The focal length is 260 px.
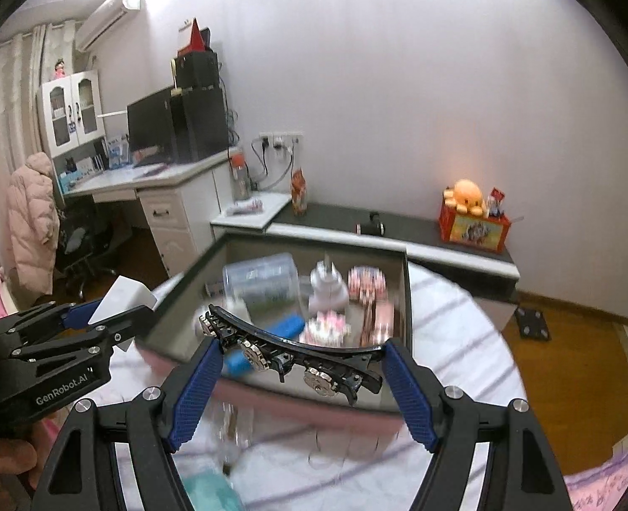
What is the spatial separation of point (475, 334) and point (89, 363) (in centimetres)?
37.6

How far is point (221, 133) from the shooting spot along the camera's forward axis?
1222 millimetres

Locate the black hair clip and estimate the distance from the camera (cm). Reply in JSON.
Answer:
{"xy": [288, 352], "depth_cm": 10.4}

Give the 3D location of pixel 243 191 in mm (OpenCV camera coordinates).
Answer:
(-387, -359, 1370)

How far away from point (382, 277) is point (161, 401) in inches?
12.54

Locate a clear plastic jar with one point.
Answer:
(261,276)

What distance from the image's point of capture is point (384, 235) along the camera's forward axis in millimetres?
1115

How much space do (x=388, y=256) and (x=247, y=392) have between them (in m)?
0.253

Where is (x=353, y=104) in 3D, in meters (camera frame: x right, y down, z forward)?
(0.195, -0.724, 1.089)

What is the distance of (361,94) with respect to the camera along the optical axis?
1050 millimetres

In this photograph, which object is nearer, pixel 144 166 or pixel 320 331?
pixel 320 331

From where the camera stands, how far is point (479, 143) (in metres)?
0.985

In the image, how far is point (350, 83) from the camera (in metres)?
1.031

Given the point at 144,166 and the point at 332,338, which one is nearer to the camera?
the point at 332,338

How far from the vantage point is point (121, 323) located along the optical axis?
12.2 centimetres

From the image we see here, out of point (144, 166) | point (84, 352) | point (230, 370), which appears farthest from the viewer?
point (144, 166)

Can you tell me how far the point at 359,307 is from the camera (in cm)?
33.0

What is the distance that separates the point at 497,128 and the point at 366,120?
66.3 cm

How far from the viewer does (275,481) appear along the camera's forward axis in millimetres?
156
